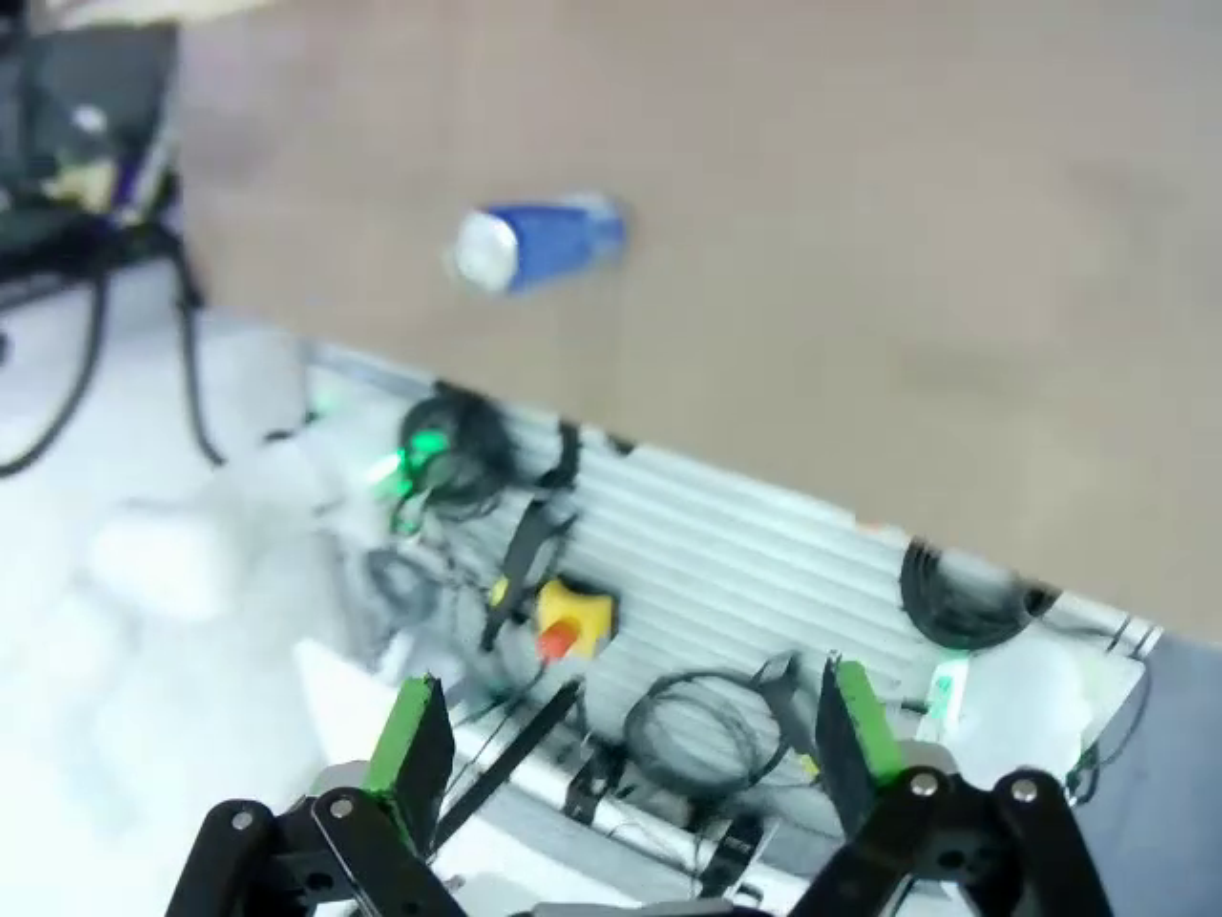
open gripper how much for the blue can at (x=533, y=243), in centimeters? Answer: 5
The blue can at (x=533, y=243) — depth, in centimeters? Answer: 36
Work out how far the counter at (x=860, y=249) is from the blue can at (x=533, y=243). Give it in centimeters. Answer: 20
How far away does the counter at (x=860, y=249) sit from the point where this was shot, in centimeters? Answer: 40
